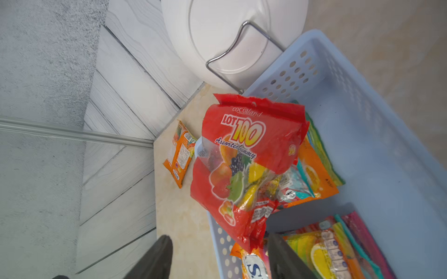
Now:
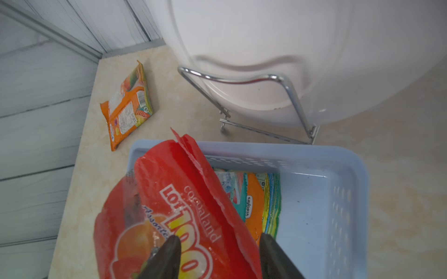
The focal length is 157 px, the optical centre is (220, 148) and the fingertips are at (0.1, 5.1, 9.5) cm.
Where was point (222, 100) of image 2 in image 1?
[232, 77]
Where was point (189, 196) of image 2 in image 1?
[237, 110]
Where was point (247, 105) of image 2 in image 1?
[246, 66]
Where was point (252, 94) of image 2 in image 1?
[245, 55]
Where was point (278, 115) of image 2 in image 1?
[266, 57]
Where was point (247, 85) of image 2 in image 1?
[238, 46]
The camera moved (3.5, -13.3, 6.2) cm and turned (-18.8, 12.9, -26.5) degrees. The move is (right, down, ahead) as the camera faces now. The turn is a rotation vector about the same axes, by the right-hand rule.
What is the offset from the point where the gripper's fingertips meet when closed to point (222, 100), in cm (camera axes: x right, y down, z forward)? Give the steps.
In image 1: (232, 77)
Lens distortion: small
Corrected for the turn = (232, 77) rotated by (18.8, -12.9, 26.5) degrees = (247, 13)
Disparity in y = 13 - 100 = -87 px
Pixels from centre = 13 - 148 = -135 px
Depth = (focal length × move down - pixels from centre × move ahead) / disparity = (157 × (-13.3) - (-135) × 6.2) / (-87) = (-2088.1 - (-837)) / (-87) = -1251.1 / (-87) = 14.4 cm
Right of the camera ≈ 0.2 cm
Down from the camera ≈ -4.1 cm
From the fingertips = (right, down, depth) - fingertips = (0.2, -4.1, 14.4) - (0.1, 5.1, 9.5) = (0.1, -9.2, 4.9) cm
Is that point where the fingertips would close? no
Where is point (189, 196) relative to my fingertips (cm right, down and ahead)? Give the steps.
In image 1: (237, 110)
Lens distortion: small
Corrected for the turn = (237, 110) rotated by (18.8, -12.9, 26.5) degrees = (232, 56)
Disparity in y = 56 - 196 = -140 px
Pixels from centre = 56 - 148 = -92 px
Depth = (focal length × move down - pixels from centre × move ahead) / disparity = (157 × (-13.3) - (-92) × 6.2) / (-140) = (-2088.1 - (-570.4)) / (-140) = -1517.7 / (-140) = 10.8 cm
Right of the camera ≈ -2.1 cm
Down from the camera ≈ 3.1 cm
From the fingertips = (right, down, depth) - fingertips = (-2.1, 3.1, 10.8) - (0.1, 5.1, 9.5) = (-2.2, -2.0, 1.3) cm
Is that point where the fingertips would close? no
